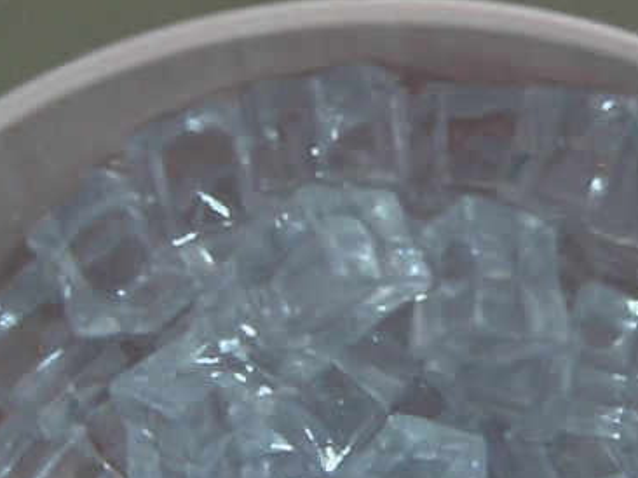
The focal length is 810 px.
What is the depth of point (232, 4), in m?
0.194
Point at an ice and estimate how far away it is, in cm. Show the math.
Position in the image: (126, 288)
Endpoints: (67, 202), (151, 330)
Apparent size = sqrt((151 - 67)**2 + (330 - 202)**2) = 153 px
True size ~ 2.8 cm
Depth = focal length * true size / apparent size = 810 * 2.8 / 153 = 14.8 cm
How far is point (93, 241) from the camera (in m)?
0.145
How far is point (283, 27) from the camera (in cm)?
10.5
